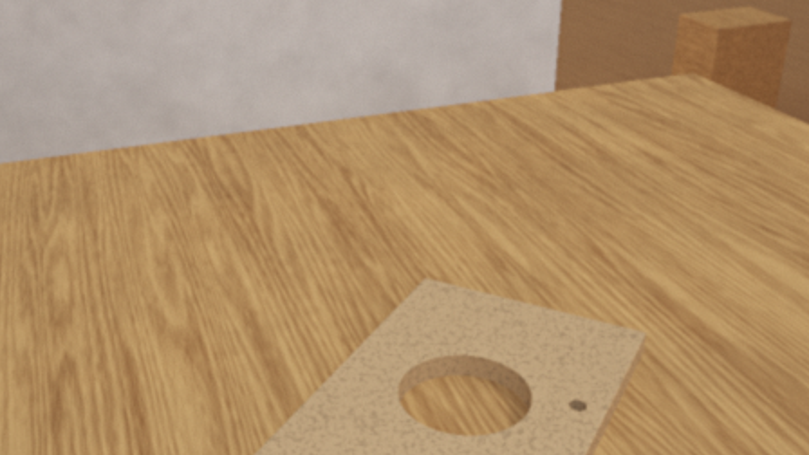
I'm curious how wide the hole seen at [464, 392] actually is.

2 in.

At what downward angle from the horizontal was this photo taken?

26 degrees.

